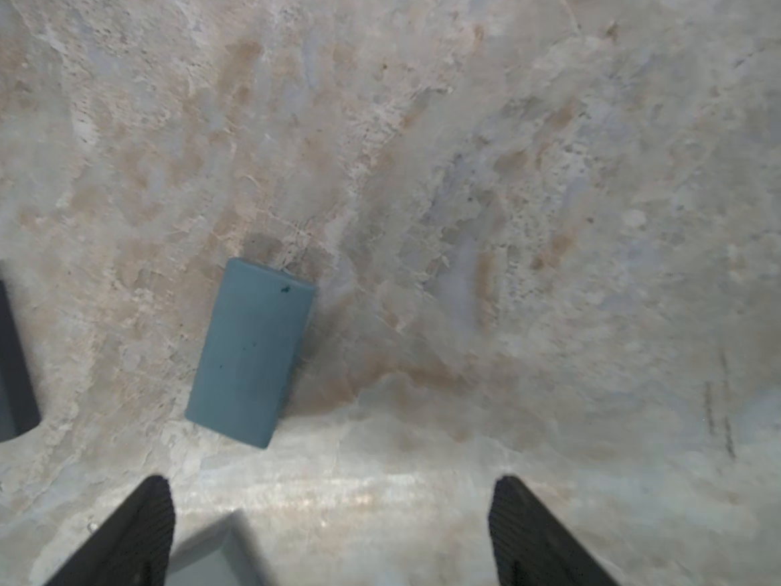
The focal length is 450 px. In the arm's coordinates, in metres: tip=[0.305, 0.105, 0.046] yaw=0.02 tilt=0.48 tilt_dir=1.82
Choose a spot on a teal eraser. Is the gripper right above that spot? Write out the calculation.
Teal eraser: pixel (250, 350)
Going straight down, the gripper lands at: (353, 433)
Offset right in the picture ≈ -0.028 m
Offset up in the picture ≈ 0.024 m
Picture right, in the arm's axes = (cos(yaw), sin(yaw)) = (cos(0.02), sin(0.02)) = (1.000, 0.020)
Picture up, in the arm's axes = (-sin(yaw), cos(yaw)) = (-0.020, 1.000)
Move = offset right · picture right + offset up · picture up = -0.028 · (1.000, 0.020) + 0.024 · (-0.020, 1.000) = (-0.028, 0.023) m
Target = tip + move = (0.305, 0.105) + (-0.028, 0.023) = (0.277, 0.128) m
Distance to move = √((-0.028)² + 0.023²) = 0.036 m
Lined up (within 0.02 m)? 0.036 ≥ 0.02, so no
